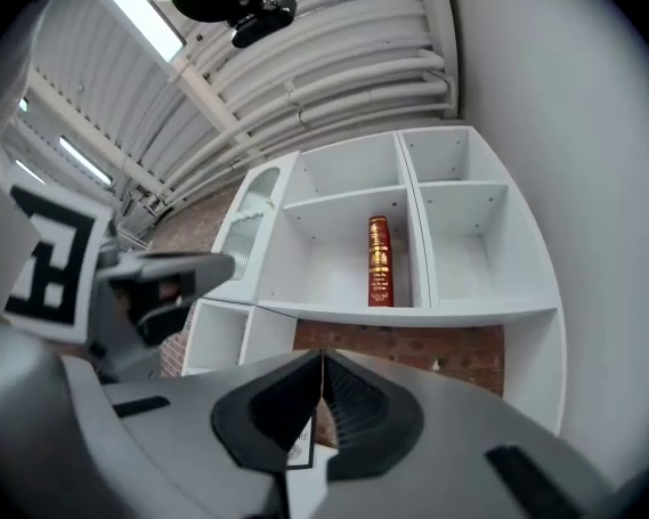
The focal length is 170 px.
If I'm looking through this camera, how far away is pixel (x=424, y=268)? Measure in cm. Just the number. 31.2
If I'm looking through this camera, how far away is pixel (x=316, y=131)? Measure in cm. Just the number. 111.2
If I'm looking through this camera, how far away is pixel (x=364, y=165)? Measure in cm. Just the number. 68.2
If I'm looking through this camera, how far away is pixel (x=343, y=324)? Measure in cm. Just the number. 61.6
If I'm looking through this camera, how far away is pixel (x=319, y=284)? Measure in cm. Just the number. 64.7
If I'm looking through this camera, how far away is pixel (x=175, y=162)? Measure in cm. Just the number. 173.9
